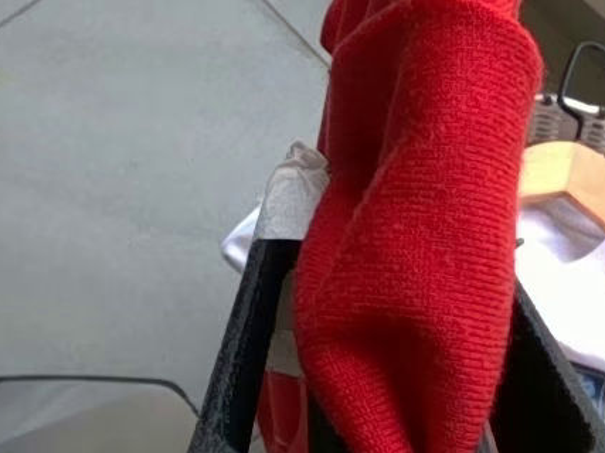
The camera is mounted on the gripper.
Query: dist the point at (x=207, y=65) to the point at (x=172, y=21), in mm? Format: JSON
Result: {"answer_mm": 79}
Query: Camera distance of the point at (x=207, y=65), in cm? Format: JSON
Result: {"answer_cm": 105.7}
